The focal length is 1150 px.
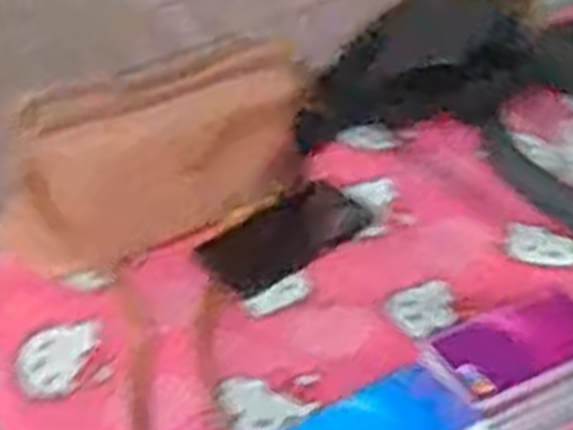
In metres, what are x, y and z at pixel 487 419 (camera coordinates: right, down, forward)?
(0.142, 0.145, 0.804)

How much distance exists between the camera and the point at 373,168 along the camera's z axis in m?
1.104

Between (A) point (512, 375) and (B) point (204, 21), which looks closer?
(A) point (512, 375)

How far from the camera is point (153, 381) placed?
918 millimetres

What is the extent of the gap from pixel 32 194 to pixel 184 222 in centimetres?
14.9

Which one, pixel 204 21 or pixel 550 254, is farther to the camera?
pixel 204 21

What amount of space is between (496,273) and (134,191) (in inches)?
12.61

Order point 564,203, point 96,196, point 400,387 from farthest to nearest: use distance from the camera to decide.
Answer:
1. point 564,203
2. point 96,196
3. point 400,387

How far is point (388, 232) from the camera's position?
3.447 ft

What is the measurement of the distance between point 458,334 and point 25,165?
0.360 meters

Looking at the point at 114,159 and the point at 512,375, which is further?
the point at 114,159

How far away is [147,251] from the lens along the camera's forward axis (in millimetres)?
1011

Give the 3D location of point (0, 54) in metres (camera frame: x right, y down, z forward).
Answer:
(-0.253, -0.143, 1.066)

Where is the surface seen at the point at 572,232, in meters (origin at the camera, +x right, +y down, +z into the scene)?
(0.259, 0.016, 1.030)

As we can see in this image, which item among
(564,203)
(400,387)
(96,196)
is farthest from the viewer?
(564,203)

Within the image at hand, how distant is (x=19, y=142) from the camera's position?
3.045ft

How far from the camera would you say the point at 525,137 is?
3.652 ft

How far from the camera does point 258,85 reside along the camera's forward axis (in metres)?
1.013

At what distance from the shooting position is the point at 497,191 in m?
1.073

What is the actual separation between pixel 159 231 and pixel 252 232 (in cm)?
9.1

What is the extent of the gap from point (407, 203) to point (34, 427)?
39.2cm

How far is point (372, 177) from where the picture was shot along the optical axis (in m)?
1.096

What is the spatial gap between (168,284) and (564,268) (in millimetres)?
348
